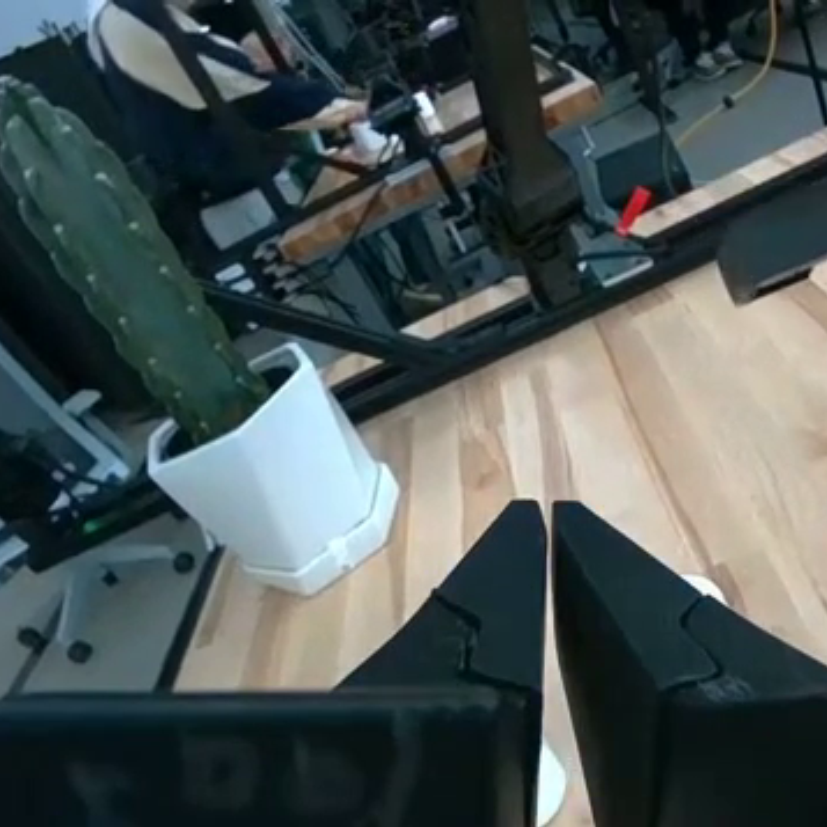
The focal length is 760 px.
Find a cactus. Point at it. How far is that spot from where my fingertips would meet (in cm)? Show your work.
Where the fingertips would meet: pixel (563, 540), depth ≈ 10.9 cm
Cactus: pixel (84, 207), depth ≈ 43.3 cm
Forward = object depth - fingertip depth = 43.3 - 10.9 = 32.4 cm
Right of the fingertips ≈ -24.5 cm
Down from the fingertips ≈ -13.7 cm
Straight-line distance = sqrt(forward^2 + right^2 + down^2) = sqrt(32.4^2 + (-24.5)^2 + (-13.7)^2) = 42.9 cm
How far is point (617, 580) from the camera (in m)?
0.079
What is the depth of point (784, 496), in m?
0.420
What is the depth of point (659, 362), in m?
0.590
